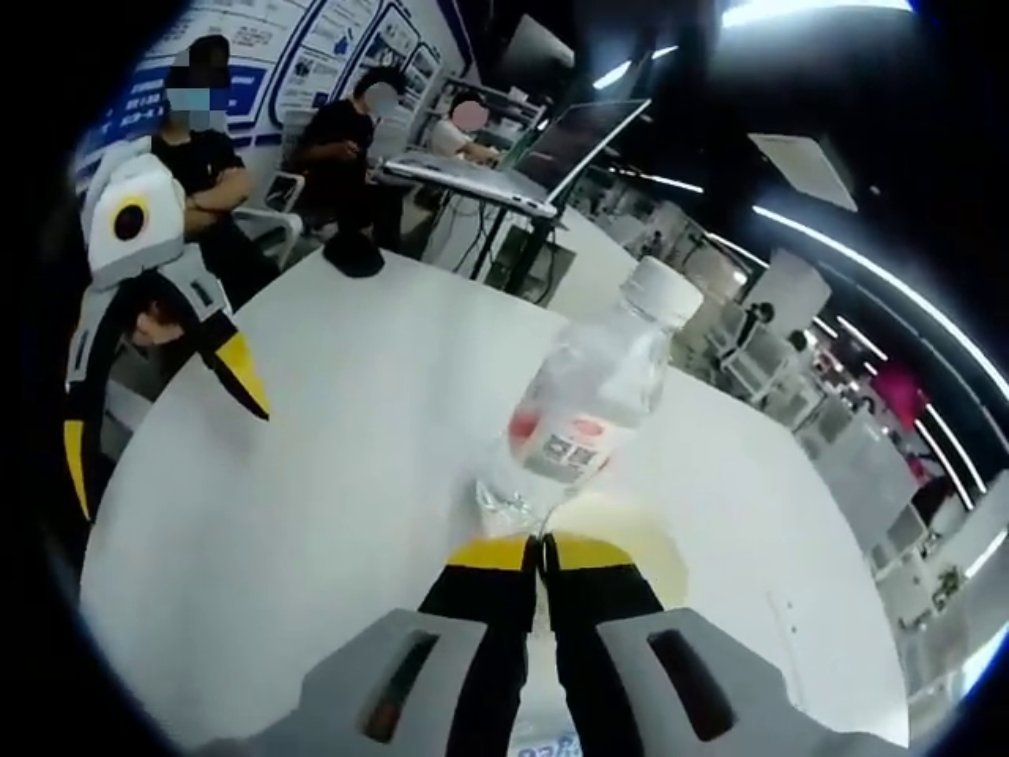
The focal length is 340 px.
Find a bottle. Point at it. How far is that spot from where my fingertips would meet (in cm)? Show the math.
Where the fingertips would meet: pixel (564, 521), depth ≈ 12.8 cm
Bottle: pixel (596, 385), depth ≈ 14.1 cm
Forward = object depth - fingertip depth = 14.1 - 12.8 = 1.3 cm
Right of the fingertips ≈ 1.4 cm
Down from the fingertips ≈ -5.5 cm
Distance = sqrt(forward^2 + right^2 + down^2) = sqrt(1.3^2 + 1.4^2 + (-5.5)^2) = 5.8 cm
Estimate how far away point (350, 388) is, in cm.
22.7
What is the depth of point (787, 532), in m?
0.36
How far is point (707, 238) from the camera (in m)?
4.17
